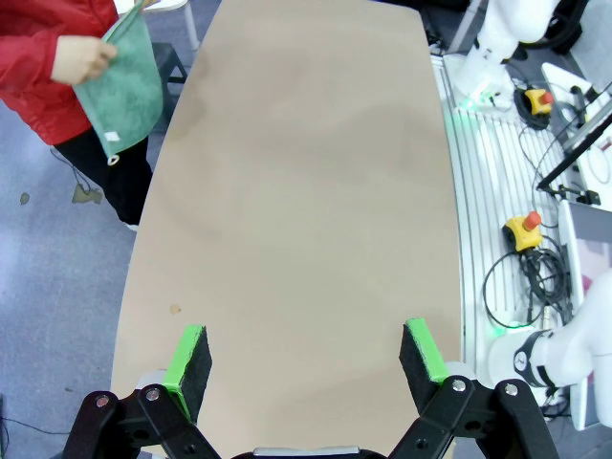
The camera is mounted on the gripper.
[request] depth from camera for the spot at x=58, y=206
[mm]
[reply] 1540 mm
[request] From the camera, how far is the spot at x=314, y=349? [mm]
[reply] 540 mm
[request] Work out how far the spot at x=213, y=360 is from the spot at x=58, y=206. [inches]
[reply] 62.8 in
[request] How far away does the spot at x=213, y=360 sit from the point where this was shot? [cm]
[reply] 52.4 cm
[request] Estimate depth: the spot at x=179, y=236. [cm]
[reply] 59.5 cm
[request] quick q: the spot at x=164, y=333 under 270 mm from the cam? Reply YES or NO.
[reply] NO
